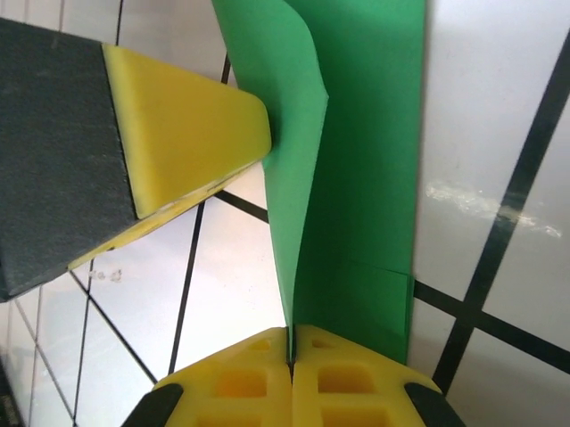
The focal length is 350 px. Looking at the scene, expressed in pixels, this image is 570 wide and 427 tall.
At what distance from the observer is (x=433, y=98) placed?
80 mm

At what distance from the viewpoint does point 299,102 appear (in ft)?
0.294

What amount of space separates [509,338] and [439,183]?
3.5 cm

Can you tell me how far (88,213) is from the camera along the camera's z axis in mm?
73

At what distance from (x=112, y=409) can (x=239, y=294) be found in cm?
14.2

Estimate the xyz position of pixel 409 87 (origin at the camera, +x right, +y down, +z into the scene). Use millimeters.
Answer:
(29, -29, 82)

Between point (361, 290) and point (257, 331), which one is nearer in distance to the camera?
point (361, 290)

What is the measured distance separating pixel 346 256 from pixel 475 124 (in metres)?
0.043

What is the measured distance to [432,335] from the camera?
8.1 centimetres

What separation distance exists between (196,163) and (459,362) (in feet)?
0.242

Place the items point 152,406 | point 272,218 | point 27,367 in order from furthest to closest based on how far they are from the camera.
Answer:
point 27,367 → point 272,218 → point 152,406

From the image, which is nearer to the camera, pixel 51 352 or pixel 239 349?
pixel 239 349

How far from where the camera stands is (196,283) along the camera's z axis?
0.471 ft

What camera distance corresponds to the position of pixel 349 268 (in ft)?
0.307

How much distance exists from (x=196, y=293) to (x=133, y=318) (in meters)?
0.062

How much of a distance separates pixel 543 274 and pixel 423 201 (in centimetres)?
2.7

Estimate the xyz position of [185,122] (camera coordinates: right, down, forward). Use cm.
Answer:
(-2.2, -2.0, 7.8)

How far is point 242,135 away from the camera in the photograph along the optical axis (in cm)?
8.9

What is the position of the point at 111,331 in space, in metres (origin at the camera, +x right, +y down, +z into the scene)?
(-0.101, 0.068, 0.201)

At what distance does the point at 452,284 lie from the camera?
78 millimetres

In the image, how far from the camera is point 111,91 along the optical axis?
0.229 feet

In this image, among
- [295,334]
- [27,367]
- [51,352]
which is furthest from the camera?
[27,367]

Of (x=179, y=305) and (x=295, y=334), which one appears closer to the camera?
(x=295, y=334)
